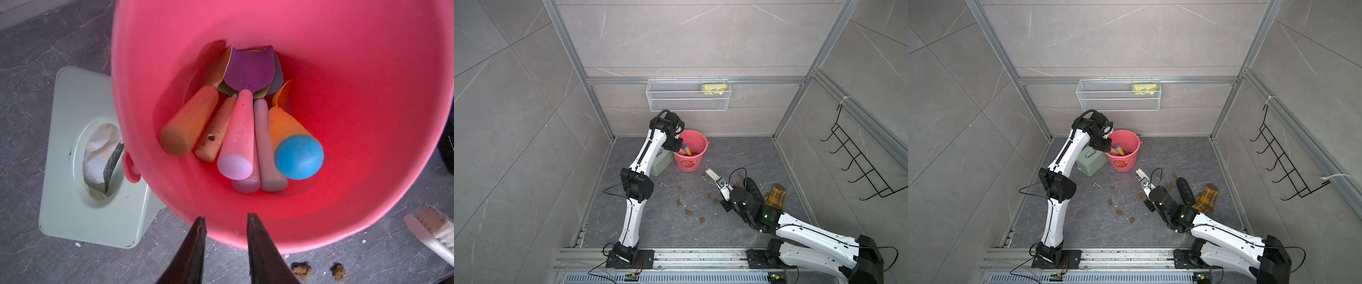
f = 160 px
Laterally, the sage-green tissue box at [73, 160] lies away from the gripper tips by 16 cm left.
From the hand's current position, the purple blade at [249, 71] is to the right.
Along the tool axis, the purple blade at [249, 71] sits beyond the tool tip by 12 cm.
The vertical component of the purple blade at [249, 71]'s offset from the gripper axis, in the wrist image, is 7 cm up.
